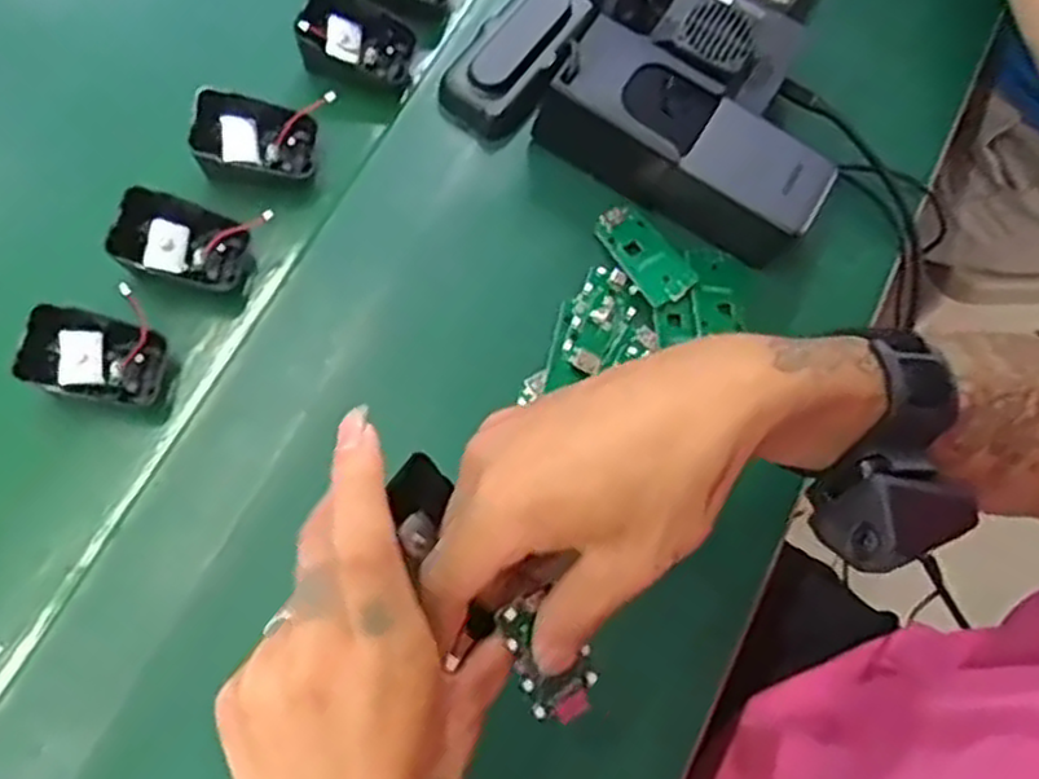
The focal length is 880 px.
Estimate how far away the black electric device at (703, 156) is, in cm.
48.9
